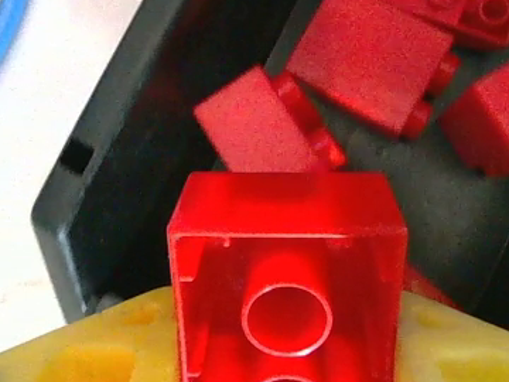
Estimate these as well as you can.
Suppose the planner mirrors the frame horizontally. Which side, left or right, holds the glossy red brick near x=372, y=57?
left
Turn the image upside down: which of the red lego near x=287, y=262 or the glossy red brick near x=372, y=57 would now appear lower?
the glossy red brick
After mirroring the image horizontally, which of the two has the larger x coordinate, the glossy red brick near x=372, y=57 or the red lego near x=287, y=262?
the red lego
